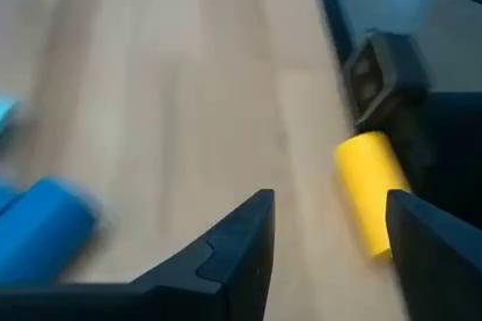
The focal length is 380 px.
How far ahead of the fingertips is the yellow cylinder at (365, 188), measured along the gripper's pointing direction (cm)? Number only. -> 7.4
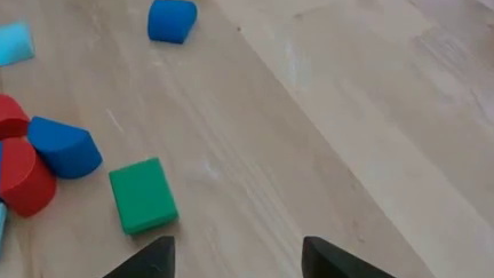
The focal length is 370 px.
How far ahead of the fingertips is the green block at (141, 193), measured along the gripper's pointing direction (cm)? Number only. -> 9.0
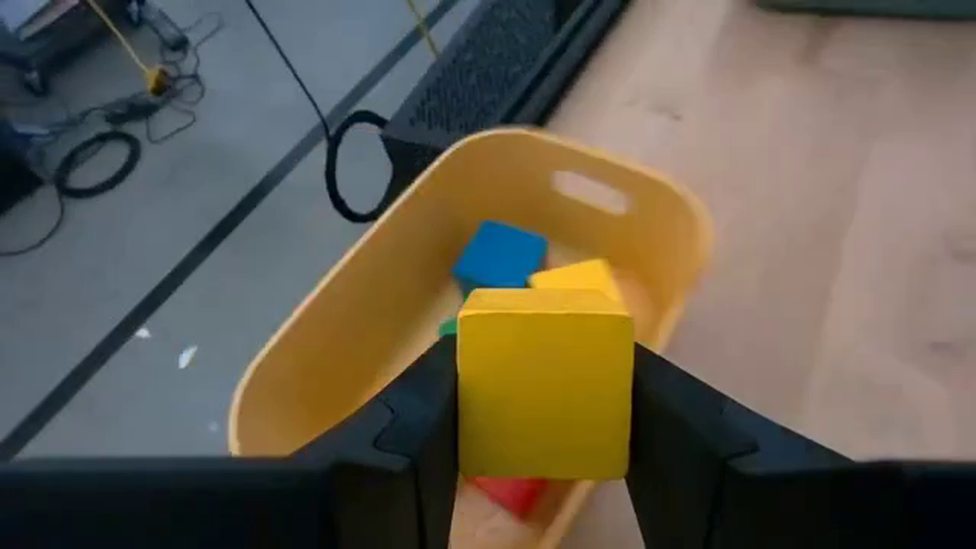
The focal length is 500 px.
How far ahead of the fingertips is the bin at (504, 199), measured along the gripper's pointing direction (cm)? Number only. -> 11.1
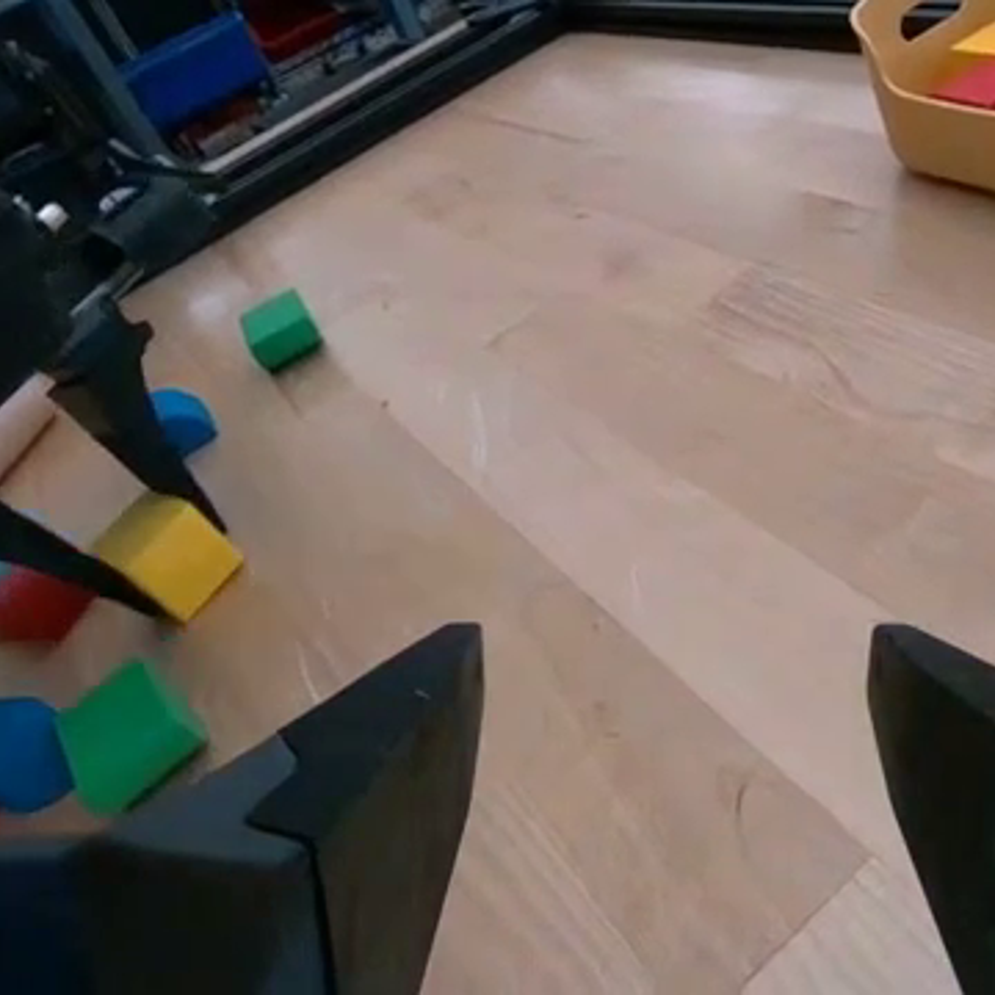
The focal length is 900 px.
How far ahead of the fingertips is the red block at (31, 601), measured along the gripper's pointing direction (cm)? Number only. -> 18.8
